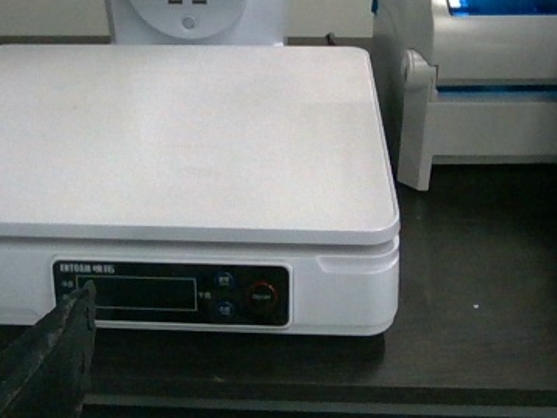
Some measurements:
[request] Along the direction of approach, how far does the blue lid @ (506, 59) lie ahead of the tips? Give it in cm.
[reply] 37
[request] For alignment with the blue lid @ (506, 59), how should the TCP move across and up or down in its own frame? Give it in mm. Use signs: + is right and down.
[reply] +151, +95
